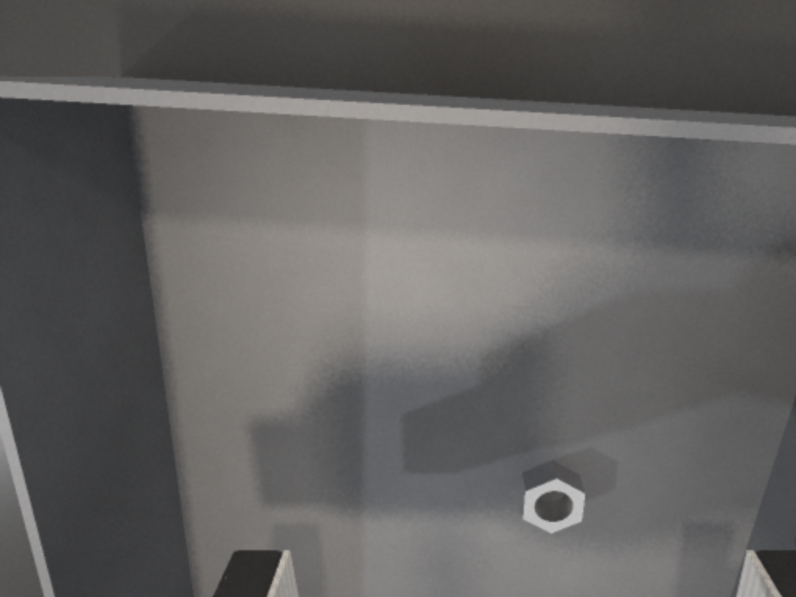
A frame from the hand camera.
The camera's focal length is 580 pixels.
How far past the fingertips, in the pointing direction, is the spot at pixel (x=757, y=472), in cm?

3.2 centimeters

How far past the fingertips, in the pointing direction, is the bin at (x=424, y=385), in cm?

3.4 centimeters

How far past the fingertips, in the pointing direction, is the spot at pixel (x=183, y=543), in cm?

3.1 centimeters

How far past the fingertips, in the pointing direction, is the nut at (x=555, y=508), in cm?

2.9 centimeters

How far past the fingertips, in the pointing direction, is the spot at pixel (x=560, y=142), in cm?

3.5 centimeters

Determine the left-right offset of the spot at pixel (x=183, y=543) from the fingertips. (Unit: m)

0.097 meters to the left

